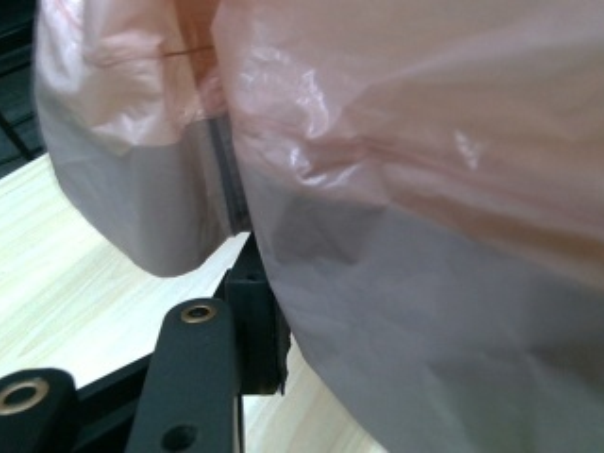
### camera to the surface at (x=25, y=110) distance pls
Roughly 1513 mm from the viewpoint.

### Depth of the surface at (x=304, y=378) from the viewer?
Estimated at 267 mm.

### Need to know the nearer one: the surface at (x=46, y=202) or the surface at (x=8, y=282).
The closer one is the surface at (x=8, y=282).

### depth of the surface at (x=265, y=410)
Around 256 mm.

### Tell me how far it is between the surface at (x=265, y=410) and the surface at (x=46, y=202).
Around 269 mm, point to point.

